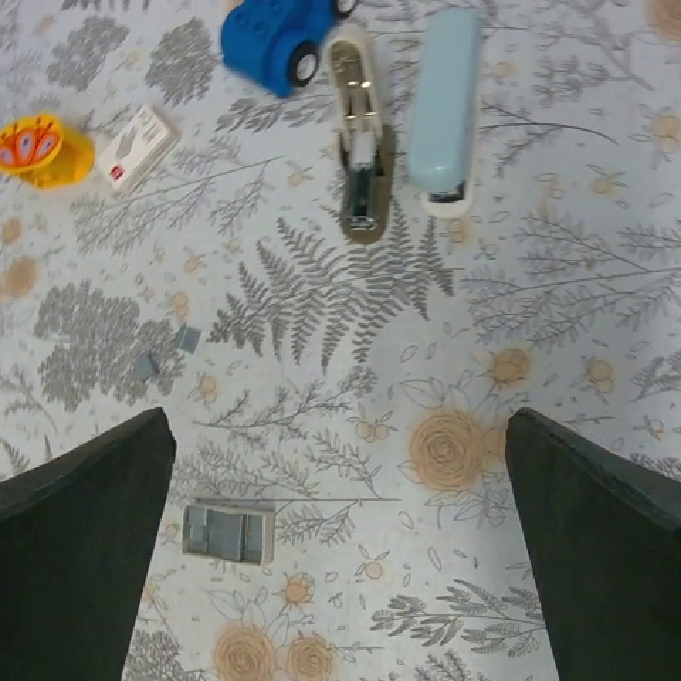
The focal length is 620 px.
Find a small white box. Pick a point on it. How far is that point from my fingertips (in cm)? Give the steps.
Where the fingertips would meet: pixel (337, 423), depth ≈ 14.9 cm
Small white box: pixel (145, 142), depth ≈ 40.6 cm
Ahead = object depth - fingertip depth = 40.6 - 14.9 = 25.7 cm
Right of the fingertips ≈ -12.9 cm
Down from the fingertips ≈ -15.4 cm
Total distance = √(ahead² + right² + down²) = √(25.7² + (-12.9)² + (-15.4)²) = 32.6 cm
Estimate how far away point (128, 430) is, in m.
0.125
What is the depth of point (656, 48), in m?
0.321
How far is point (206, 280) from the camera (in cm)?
39.7
